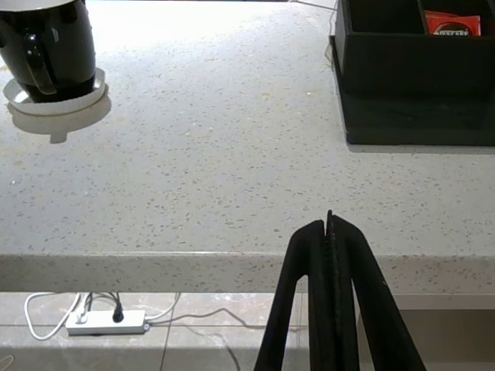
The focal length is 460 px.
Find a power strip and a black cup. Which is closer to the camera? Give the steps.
Power strip: at (91, 324), depth ≈ 127.7 cm
Black cup: at (37, 22), depth ≈ 39.1 cm
Compare the depths: 39.1 < 127.7
Answer: black cup
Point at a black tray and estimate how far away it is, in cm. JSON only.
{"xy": [387, 120], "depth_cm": 43.1}
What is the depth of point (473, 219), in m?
0.329
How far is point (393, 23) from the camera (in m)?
0.499
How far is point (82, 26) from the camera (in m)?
0.429
